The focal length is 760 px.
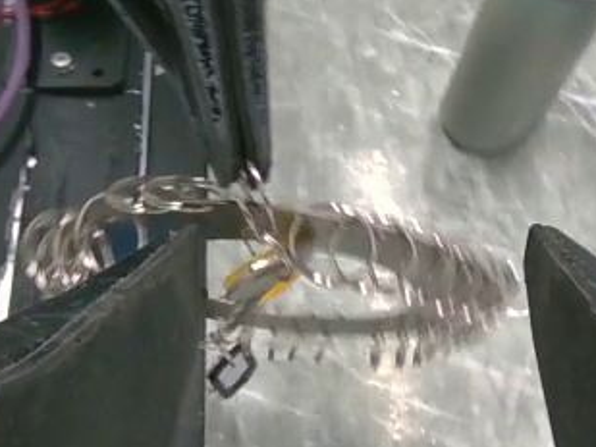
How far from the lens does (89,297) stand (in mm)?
110

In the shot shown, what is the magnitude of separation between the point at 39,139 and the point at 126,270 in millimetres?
359

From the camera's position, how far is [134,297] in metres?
0.117

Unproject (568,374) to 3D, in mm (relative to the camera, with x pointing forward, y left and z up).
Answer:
(118, -42, -24)

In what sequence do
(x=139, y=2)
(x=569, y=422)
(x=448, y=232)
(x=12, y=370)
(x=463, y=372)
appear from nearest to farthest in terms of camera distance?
(x=12, y=370) < (x=569, y=422) < (x=139, y=2) < (x=463, y=372) < (x=448, y=232)

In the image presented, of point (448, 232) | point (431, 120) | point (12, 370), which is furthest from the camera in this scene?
point (431, 120)

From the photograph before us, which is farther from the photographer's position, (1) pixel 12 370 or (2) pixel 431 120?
(2) pixel 431 120

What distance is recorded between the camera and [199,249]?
0.509ft

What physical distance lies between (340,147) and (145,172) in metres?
0.116

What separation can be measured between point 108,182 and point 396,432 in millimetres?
212

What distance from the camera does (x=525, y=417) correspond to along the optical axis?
407 mm

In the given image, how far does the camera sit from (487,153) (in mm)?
463

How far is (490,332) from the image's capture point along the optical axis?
1.388 feet

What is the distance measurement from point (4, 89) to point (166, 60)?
306mm

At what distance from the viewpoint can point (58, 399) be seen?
0.093 m

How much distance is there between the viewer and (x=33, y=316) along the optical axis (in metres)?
0.103

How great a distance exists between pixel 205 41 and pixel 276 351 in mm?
274

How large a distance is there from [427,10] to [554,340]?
1.389 feet

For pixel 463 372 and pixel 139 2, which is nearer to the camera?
pixel 139 2

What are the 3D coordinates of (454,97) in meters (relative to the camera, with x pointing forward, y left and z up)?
(0.439, -0.093, 0.075)

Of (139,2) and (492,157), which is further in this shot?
(492,157)

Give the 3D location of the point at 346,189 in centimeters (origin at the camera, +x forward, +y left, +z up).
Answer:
(45.5, -3.0, 2.1)

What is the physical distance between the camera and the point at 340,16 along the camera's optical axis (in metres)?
0.506
